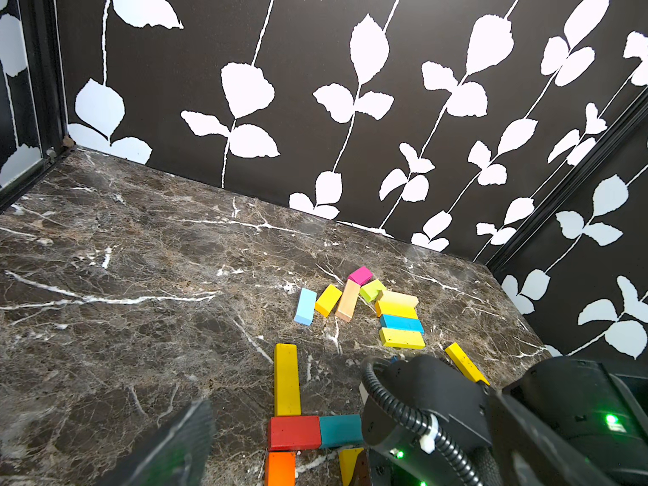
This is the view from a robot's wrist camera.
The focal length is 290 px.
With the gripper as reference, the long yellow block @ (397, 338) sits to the right.
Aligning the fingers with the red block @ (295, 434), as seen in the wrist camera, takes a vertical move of 242 millimeters down.
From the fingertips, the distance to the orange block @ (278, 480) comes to 272 millimeters.
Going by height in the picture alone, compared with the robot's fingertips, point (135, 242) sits higher.
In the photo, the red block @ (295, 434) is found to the left of the gripper.
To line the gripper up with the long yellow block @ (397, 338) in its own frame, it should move 93 millimeters right and 285 millimeters down.
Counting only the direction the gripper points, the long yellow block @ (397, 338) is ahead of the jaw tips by 331 millimeters.
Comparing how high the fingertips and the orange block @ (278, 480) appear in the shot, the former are higher.
